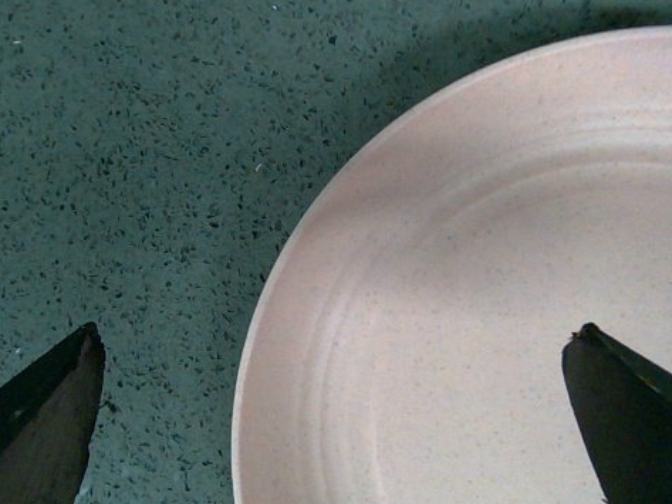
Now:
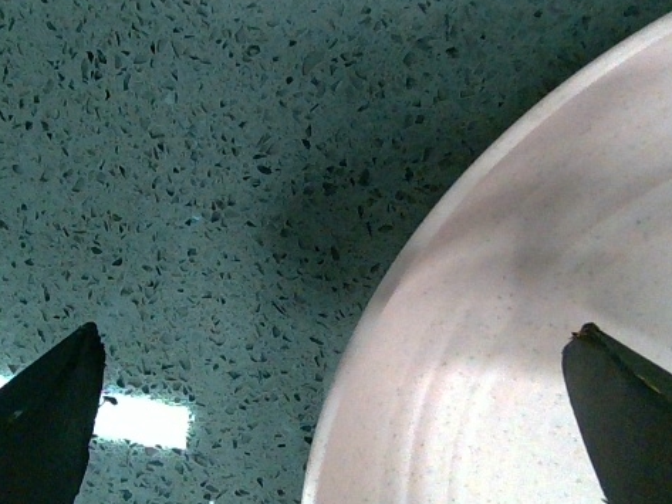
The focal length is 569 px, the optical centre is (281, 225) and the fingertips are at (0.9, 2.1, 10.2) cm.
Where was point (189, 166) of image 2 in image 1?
[166, 226]
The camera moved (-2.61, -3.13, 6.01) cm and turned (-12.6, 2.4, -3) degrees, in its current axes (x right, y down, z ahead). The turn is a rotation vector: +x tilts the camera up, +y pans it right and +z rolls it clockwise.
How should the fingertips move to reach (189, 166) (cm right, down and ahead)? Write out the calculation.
Match in image 1: (166, 226)
Lens distortion: small
Without the rotation = (166, 226) rotated by (12.6, -2.4, 3) degrees = (141, 91)
Disparity in y = 91 - 166 = -75 px
Pixels from centre = 91 - 225 = -134 px
Depth = (focal length * move down - pixels from centre * move ahead) / disparity = (569 * (-3.13) - (-134) * 6.01) / (-75) = (-1780.97 - (-805.34)) / (-75) = -975.63 / (-75) = 13.0 cm
Right of the camera = (x - centre x) * depth / focal length = (189 - 281) * 13.0 / 569 = -2.1 cm
Down from the camera = (y - centre y) * depth / focal length = (166 - 225) * 13.0 / 569 = -1.3 cm
From the fingertips = (right, down, depth) - fingertips = (-2.1, -1.3, 13.0) - (0.9, 2.1, 10.2) = (-3.0, -3.4, 2.8) cm
Would the fingertips close on that exact spot? no
